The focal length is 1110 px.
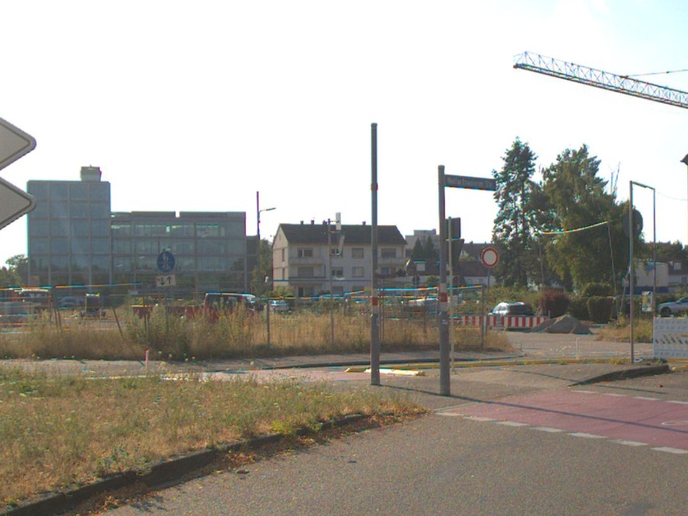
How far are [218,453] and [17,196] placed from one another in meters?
2.85

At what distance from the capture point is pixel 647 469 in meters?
9.67

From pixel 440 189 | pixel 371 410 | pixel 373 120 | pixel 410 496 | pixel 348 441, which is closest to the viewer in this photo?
pixel 410 496

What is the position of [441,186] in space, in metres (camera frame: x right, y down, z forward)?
(1.62, -1.12, 18.19)

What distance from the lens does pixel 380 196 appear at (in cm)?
2070

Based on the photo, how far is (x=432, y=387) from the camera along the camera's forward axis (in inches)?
735

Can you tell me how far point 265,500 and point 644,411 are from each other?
7505mm

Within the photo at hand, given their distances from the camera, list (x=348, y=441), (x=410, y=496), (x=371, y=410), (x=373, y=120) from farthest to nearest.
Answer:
1. (x=373, y=120)
2. (x=371, y=410)
3. (x=348, y=441)
4. (x=410, y=496)

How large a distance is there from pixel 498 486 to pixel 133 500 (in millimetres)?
2879

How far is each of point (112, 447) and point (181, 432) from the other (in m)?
0.87

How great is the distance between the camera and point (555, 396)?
1674cm

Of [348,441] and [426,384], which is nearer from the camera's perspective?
[348,441]

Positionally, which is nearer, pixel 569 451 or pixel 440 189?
pixel 569 451

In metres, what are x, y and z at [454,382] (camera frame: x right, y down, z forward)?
(1.98, 2.12, 19.71)

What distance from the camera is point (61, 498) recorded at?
8.12m

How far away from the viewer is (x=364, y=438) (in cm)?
1216

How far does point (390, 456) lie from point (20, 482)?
363 cm

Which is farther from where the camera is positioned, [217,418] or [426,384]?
[426,384]

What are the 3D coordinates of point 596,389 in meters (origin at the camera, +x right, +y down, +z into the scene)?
(4.12, 2.04, 17.75)

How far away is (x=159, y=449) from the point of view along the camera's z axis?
10.1 metres

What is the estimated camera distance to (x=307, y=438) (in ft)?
39.0

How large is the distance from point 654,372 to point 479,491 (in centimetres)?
1334

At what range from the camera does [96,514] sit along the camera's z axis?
316 inches
